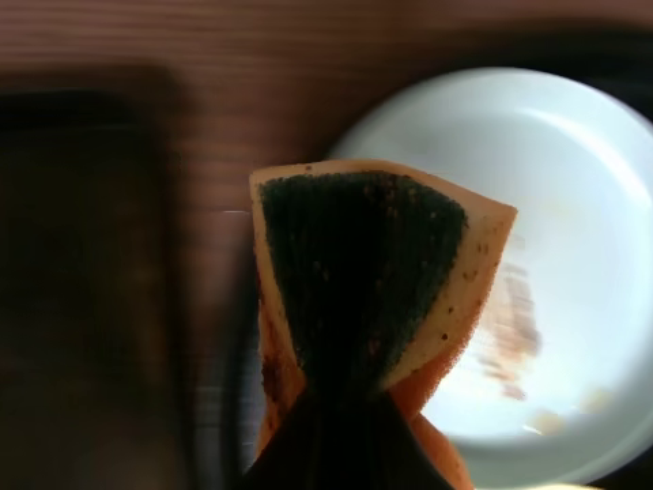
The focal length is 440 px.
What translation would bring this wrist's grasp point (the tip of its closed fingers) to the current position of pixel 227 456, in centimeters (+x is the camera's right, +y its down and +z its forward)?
(-4.9, 6.5, 11.2)

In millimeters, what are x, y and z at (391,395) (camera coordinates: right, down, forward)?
(11, 27, 77)

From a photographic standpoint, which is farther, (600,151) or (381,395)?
(600,151)

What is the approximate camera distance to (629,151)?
7.80 inches

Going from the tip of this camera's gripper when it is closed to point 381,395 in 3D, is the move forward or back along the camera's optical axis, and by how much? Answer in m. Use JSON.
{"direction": "back", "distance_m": 0.019}

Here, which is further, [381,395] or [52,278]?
[52,278]

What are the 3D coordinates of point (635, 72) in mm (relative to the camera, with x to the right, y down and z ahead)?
(146, -81, 201)

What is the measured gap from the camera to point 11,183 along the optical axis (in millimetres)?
208

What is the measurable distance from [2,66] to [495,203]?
239mm

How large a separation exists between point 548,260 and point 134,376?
202 millimetres

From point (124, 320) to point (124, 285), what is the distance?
17 millimetres

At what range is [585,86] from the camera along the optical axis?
0.193m

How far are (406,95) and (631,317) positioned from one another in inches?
5.92

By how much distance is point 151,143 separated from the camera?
20.9cm

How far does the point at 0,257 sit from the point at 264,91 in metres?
0.145

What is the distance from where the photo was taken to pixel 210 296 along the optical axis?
0.689ft

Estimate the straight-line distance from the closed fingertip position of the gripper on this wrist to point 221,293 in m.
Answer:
0.127

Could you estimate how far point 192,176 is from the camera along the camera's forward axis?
0.210 meters

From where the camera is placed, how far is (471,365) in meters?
0.204

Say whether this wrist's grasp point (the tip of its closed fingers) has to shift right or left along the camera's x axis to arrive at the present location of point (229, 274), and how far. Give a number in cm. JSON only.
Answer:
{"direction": "left", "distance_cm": 4.8}

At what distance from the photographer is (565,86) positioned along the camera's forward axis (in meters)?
0.191

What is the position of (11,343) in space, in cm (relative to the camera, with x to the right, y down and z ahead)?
(-14.6, 4.6, 20.9)

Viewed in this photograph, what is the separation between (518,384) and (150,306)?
0.581 feet

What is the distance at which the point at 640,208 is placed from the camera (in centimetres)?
20.0

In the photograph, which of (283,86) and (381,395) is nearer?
(381,395)
